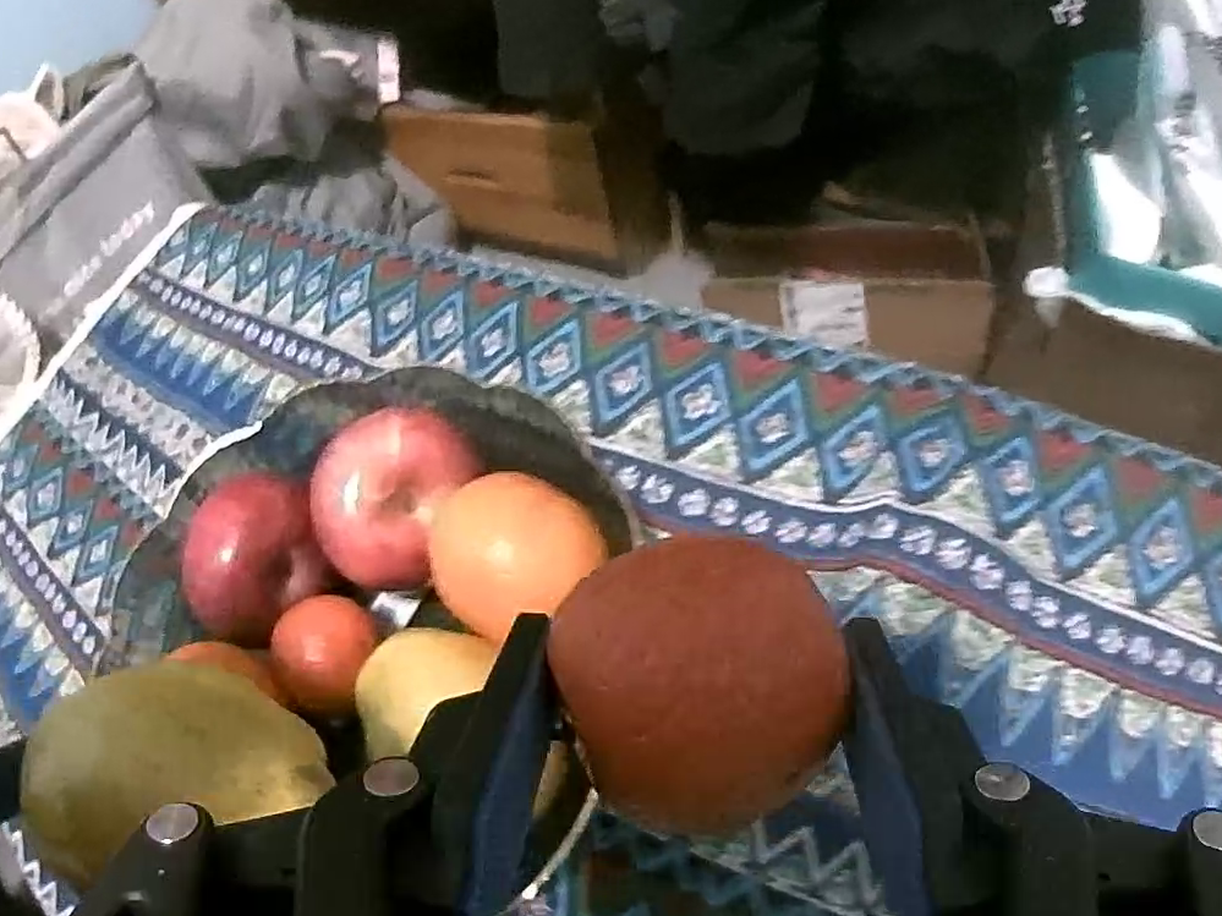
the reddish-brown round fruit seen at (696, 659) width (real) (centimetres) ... 3.9
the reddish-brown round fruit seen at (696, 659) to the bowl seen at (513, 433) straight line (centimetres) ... 20.4
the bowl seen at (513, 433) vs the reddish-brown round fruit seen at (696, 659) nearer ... reddish-brown round fruit
